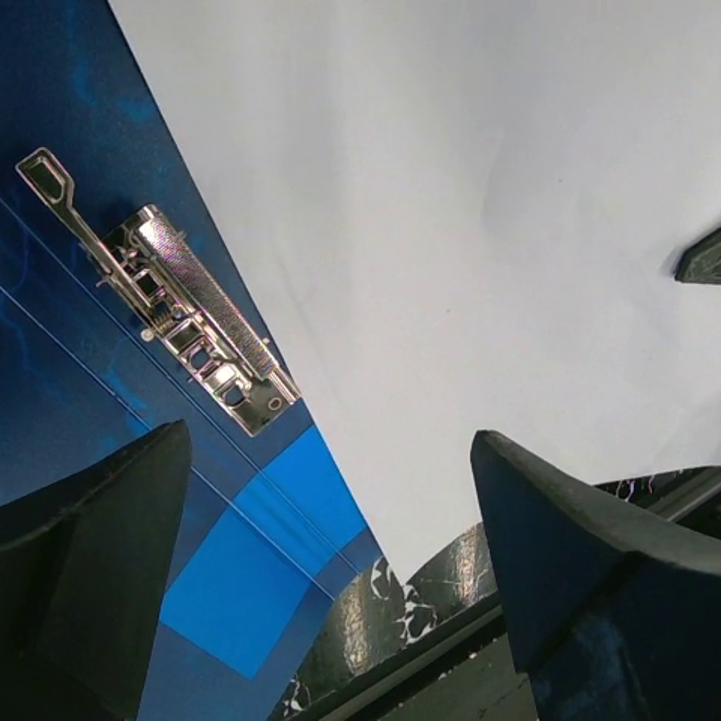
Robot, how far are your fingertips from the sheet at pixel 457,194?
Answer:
0.15 m
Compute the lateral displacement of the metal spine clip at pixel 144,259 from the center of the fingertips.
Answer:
left by 0.07 m
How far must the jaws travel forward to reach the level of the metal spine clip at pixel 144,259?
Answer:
0.07 m
